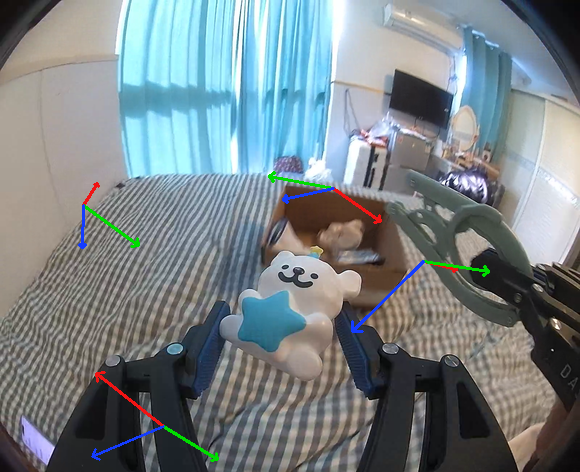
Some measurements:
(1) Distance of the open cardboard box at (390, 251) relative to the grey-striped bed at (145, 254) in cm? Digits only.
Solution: 47.4
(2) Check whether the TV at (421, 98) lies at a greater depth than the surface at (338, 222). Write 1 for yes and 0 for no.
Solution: 1
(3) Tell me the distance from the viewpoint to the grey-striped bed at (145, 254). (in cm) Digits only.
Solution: 40.1
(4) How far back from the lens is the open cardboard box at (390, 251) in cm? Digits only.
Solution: 36.1
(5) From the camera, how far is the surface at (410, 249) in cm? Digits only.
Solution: 45.7
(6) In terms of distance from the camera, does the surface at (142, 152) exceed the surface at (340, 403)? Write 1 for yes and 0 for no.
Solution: 1
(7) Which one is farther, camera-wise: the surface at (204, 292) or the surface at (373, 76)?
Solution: surface at (373, 76)
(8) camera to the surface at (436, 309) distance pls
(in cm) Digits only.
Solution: 33.9
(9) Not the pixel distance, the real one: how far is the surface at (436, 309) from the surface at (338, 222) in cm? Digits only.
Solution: 27.2
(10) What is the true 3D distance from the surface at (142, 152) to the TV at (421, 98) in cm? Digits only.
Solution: 232.0
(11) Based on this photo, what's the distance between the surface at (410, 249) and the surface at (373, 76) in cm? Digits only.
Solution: 200.8
